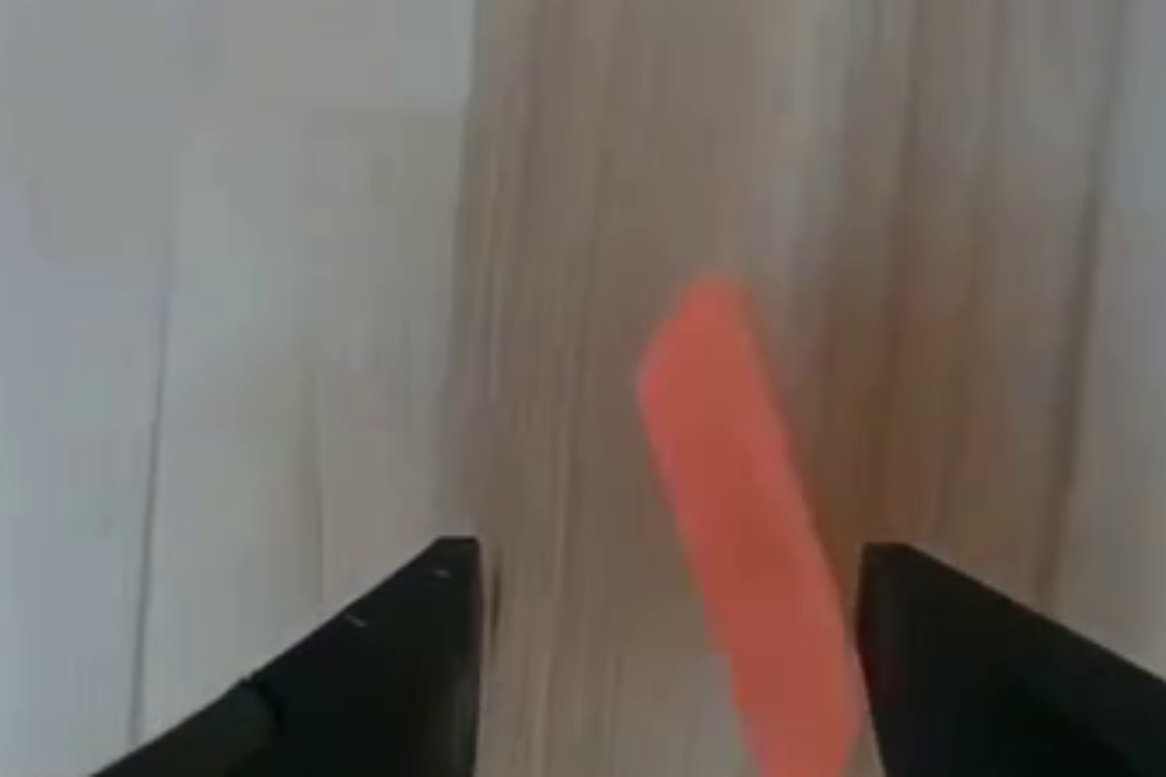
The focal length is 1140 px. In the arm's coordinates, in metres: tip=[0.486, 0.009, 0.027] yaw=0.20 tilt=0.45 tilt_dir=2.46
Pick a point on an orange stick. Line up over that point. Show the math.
Orange stick: pixel (740, 551)
Where the gripper would land: (728, 538)
Offset right in the image ≈ 0.002 m
Offset up in the image ≈ -0.001 m
Image right, in the arm's axes = (cos(yaw), sin(yaw)) = (cos(0.20), sin(0.20)) = (0.980, 0.199)
Image up, in the arm's axes = (-sin(yaw), cos(yaw)) = (-0.199, 0.980)
Move = offset right * image right + offset up * image up = 0.002 * (0.980, 0.199) + (-0.001) * (-0.199, 0.980) = (0.002, -0.001) m
Target = tip + move = (0.486, 0.009) + (0.002, -0.001) = (0.488, 0.008) m
Distance to move = sqrt(0.002^2 + (-0.001)^2) = 0.002 m
Lined up to begin with (within 0.02 m)? 0.002 < 0.02, so yes
